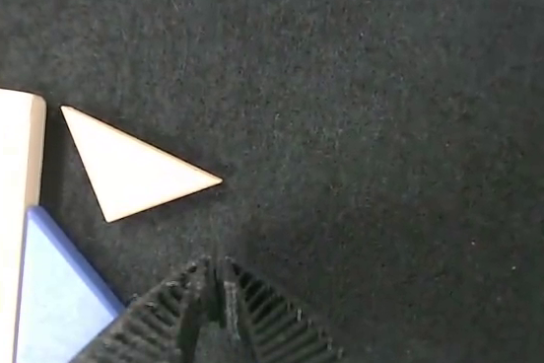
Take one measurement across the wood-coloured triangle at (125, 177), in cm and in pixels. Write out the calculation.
Physical size ~ 2.6 cm
Endpoints: (105, 220), (143, 141)
Size in the image = sqrt((143 - 105)**2 + (220 - 141)**2) = 88 px
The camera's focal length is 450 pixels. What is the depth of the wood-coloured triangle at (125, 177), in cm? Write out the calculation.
Distance from the camera = focal length * physical size / size in the image = 450 * 2.6 / 88 = 13.3 cm
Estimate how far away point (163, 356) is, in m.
0.09
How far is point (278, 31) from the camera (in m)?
0.13
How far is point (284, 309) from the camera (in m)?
0.11
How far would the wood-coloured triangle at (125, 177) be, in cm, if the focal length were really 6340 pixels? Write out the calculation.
Distance from the camera = focal length * physical size / size in the image = 6340 * 2.6 / 88 = 187.3 cm
